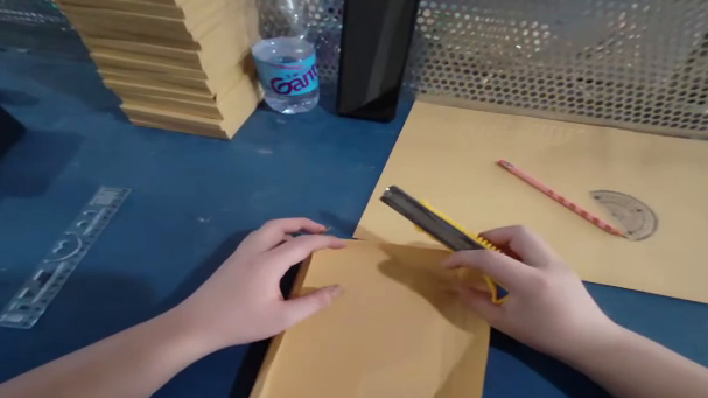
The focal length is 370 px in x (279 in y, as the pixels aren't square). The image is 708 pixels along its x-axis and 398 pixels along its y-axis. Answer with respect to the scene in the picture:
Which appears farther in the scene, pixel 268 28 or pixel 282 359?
pixel 268 28

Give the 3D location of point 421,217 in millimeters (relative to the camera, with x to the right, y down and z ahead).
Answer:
(55, 20, 304)

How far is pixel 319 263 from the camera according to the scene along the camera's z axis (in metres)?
0.347

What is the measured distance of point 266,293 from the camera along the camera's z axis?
25.7 cm

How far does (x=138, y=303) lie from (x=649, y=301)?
0.462 meters

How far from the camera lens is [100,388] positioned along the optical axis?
8.52 inches

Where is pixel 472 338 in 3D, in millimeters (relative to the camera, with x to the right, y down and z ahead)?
(100, 153, 286)

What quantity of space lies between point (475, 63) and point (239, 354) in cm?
53.5

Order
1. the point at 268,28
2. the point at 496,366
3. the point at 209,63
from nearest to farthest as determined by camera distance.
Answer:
the point at 496,366
the point at 209,63
the point at 268,28

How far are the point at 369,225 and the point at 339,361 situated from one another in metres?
0.181

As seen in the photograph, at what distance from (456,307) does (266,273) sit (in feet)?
0.560

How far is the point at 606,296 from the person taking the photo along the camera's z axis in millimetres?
320

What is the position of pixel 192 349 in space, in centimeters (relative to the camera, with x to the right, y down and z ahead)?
(-11.3, 13.7, 23.7)

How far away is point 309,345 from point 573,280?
0.698 feet

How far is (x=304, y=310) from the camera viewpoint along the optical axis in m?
0.256

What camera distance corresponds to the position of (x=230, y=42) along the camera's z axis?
46.3 cm

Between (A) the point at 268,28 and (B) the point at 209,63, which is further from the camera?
(A) the point at 268,28

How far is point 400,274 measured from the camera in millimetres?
339

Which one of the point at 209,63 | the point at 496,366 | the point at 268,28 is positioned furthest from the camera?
the point at 268,28

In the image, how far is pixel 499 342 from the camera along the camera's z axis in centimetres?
28.6

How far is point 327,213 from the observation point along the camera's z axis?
0.400 m

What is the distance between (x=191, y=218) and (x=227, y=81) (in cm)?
21.7
